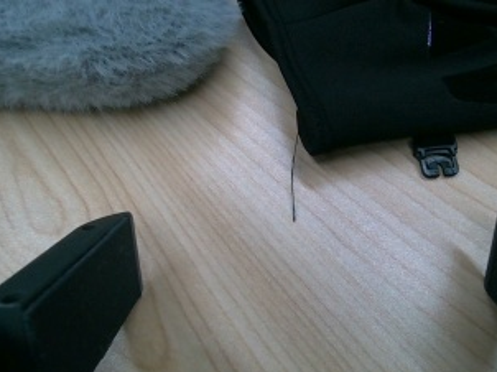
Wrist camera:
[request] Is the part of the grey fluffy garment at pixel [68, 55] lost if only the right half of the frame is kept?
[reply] yes
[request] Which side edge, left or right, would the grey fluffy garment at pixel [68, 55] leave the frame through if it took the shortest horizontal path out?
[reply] left
